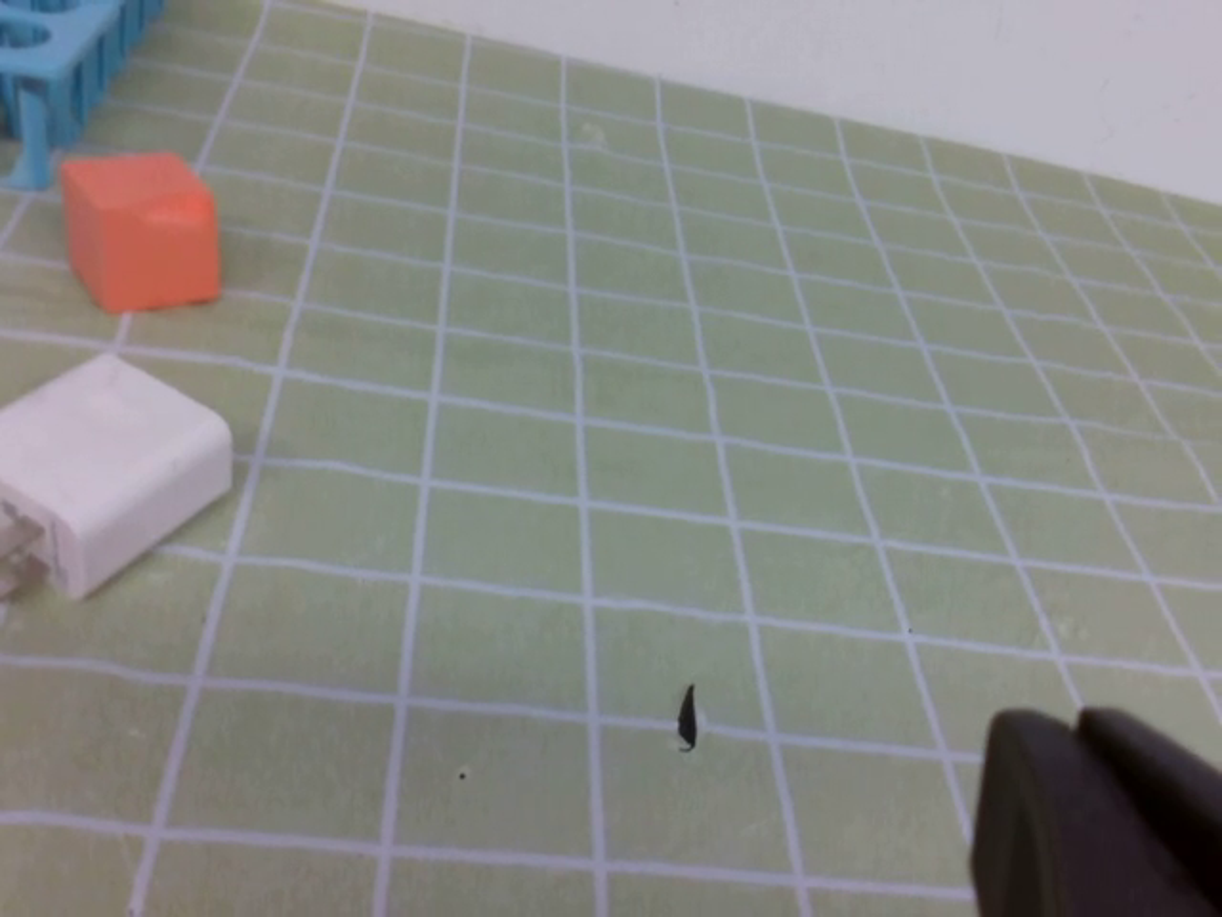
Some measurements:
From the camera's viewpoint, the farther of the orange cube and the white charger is the orange cube.
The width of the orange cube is 5.0 cm.
